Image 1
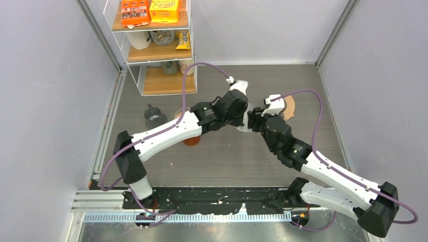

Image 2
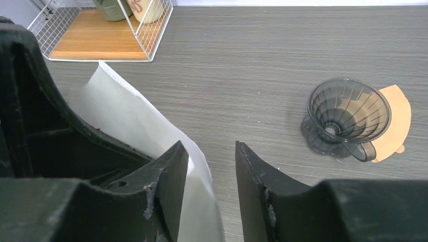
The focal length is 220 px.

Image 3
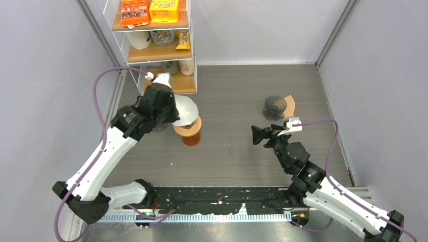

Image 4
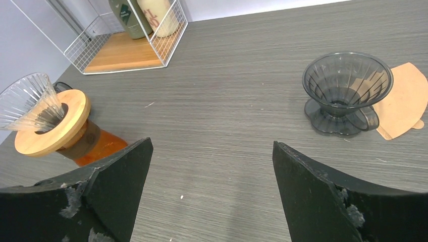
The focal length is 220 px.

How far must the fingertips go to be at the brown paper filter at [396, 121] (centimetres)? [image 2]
37.1 centimetres

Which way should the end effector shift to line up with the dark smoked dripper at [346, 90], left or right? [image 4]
Right

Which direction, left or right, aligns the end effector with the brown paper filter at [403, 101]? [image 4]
Right

